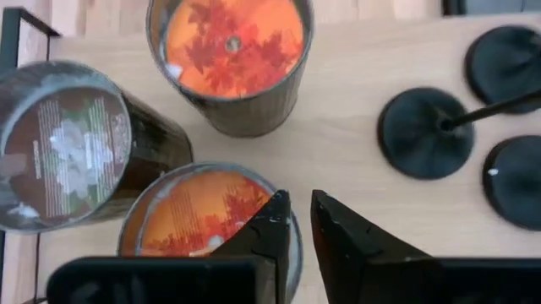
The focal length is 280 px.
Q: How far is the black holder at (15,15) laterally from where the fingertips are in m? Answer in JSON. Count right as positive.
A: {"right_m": -0.183}
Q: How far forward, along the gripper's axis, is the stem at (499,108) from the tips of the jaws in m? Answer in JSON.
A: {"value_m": 0.042}
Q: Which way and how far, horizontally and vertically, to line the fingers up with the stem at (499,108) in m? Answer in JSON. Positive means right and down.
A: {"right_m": 0.105, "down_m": -0.029}
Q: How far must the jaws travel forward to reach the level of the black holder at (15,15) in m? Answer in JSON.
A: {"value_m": 0.109}
